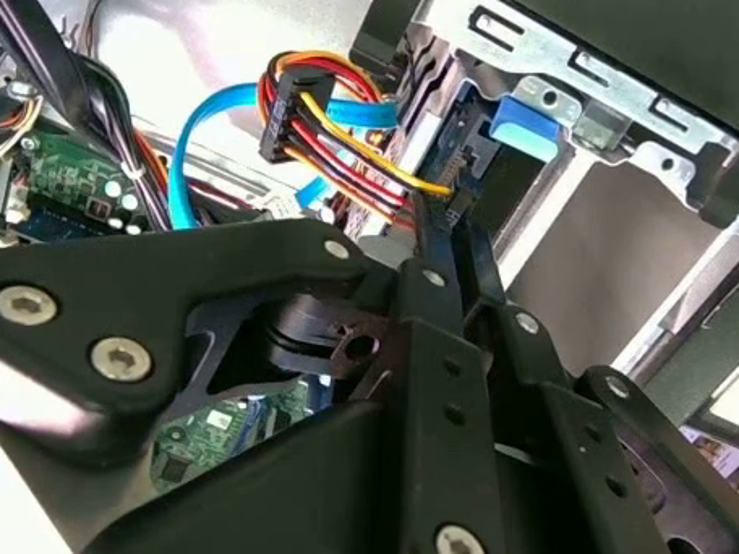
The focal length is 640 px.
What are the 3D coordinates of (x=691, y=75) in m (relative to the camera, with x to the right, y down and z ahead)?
(0.069, -0.043, 0.134)

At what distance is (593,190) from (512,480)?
22.2cm

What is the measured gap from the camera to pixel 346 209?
0.836ft

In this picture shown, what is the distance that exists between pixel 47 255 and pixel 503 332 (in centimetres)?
7.6

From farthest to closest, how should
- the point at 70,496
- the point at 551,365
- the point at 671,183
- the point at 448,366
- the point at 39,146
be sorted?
the point at 39,146, the point at 671,183, the point at 551,365, the point at 448,366, the point at 70,496

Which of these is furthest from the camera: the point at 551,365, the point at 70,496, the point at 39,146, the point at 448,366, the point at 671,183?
the point at 39,146

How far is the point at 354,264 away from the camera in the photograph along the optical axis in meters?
0.113

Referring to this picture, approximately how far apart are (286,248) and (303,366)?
0.022 meters

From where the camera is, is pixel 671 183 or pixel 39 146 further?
pixel 39 146

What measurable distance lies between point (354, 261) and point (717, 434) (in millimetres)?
377

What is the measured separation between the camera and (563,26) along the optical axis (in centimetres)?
13.1

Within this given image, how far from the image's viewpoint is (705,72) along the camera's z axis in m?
0.134

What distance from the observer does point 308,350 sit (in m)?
0.113

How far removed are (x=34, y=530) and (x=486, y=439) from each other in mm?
52

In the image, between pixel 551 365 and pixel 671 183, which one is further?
pixel 671 183

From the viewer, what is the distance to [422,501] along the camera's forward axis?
0.068 m

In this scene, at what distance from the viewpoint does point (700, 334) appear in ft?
0.542

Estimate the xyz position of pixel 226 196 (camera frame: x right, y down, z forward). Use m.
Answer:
(-0.074, -0.041, 0.333)

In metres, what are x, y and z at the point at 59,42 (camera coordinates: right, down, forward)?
(-0.090, -0.068, 0.188)

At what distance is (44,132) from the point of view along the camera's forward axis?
31.0cm

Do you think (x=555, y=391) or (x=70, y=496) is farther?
(x=555, y=391)

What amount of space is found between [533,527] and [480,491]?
0.046 feet

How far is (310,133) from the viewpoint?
0.524 feet
